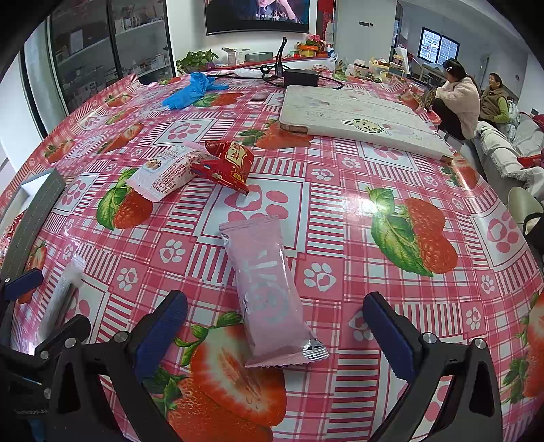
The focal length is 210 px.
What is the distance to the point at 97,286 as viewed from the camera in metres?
0.11

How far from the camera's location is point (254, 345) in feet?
0.29

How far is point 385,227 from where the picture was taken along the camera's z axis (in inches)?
5.52

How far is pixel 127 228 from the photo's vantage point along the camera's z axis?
5.54 inches

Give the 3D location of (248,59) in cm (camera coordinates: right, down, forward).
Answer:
(-29.1, -194.6, 174.9)

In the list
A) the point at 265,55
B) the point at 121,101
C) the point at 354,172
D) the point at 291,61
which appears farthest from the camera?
the point at 291,61

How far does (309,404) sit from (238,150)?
0.17 metres

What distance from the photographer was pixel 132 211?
151mm

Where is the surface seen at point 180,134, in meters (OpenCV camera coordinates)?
(-0.120, -0.125, 0.226)

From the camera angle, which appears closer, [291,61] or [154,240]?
[154,240]

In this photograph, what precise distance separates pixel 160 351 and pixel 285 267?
0.07m

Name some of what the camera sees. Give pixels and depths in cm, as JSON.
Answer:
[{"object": "pink snack packet", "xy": [270, 292], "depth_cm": 10.1}]

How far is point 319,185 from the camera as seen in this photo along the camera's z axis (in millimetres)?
164

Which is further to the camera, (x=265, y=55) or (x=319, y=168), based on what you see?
(x=265, y=55)

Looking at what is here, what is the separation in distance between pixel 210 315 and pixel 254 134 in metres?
0.19

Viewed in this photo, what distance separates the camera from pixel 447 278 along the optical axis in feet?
0.37

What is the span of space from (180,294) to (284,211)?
0.291ft

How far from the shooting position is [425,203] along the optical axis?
0.512ft
